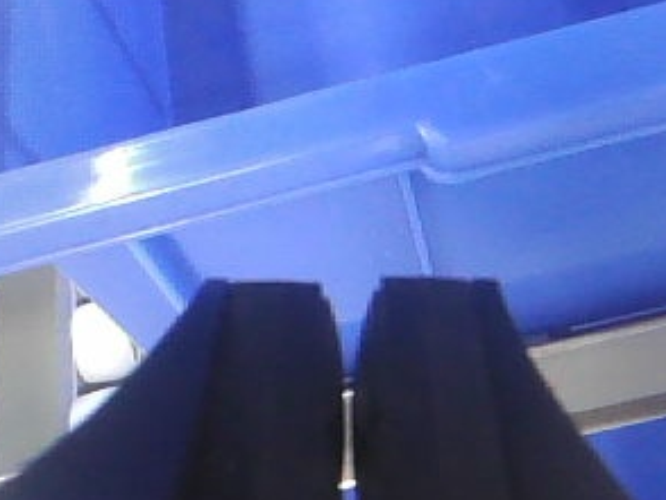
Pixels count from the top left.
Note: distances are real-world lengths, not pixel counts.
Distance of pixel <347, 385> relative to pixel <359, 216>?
16.4cm
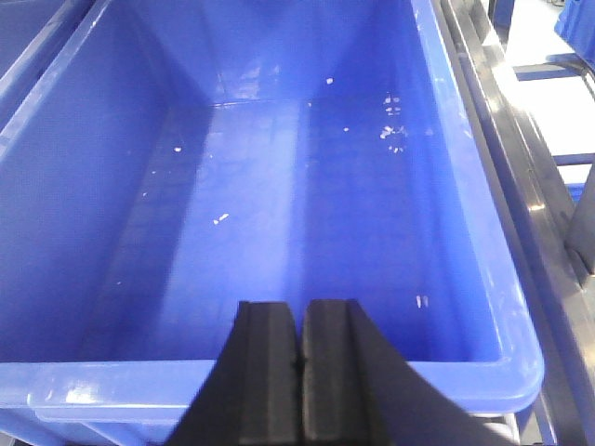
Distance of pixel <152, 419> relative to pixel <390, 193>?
35.2cm
